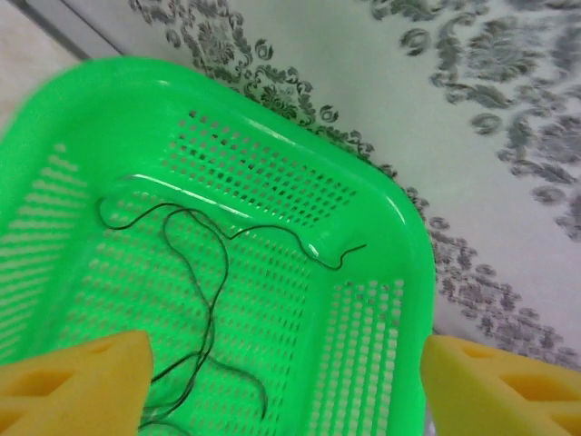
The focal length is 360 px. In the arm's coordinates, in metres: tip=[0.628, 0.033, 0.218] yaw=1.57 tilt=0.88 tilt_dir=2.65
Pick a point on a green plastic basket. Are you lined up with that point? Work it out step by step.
Green plastic basket: pixel (138, 133)
Going straight down, the gripper lands at: (155, 336)
Offset right in the picture ≈ -0.033 m
Offset up in the picture ≈ 0.119 m
Picture right, in the arm's axes = (cos(yaw), sin(yaw)) = (cos(1.57), sin(1.57)) = (0.001, 1.000)
Picture up, in the arm's axes = (-sin(yaw), cos(yaw)) = (-1.000, 0.001)
Move = offset right × picture right + offset up × picture up = -0.033 × (0.001, 1.000) + 0.119 × (-1.000, 0.001) = (-0.119, -0.033) m
Target = tip + move = (0.628, 0.033) + (-0.119, -0.033) = (0.509, 0.000) m
Length of the move = √((-0.119)² + (-0.033)²) = 0.123 m
Lined up (within 0.02 m)? 0.123 ≥ 0.02, so no
